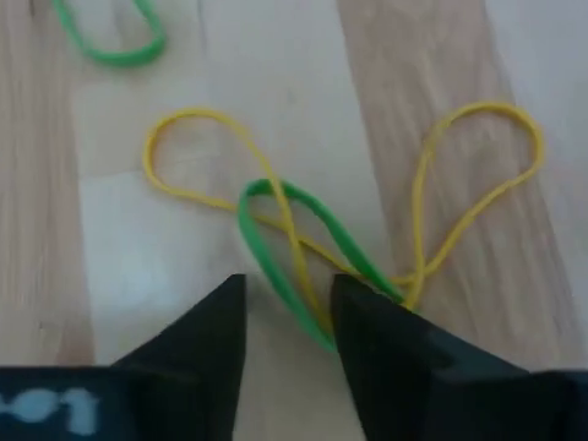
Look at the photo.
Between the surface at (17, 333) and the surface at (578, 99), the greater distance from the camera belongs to the surface at (578, 99).
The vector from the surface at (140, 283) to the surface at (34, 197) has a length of 0.04 metres.
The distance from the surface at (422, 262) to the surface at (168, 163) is 0.08 metres.
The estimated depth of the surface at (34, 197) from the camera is 0.11 metres.
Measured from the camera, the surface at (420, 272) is 0.12 metres away.
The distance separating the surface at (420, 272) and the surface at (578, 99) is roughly 0.07 metres.
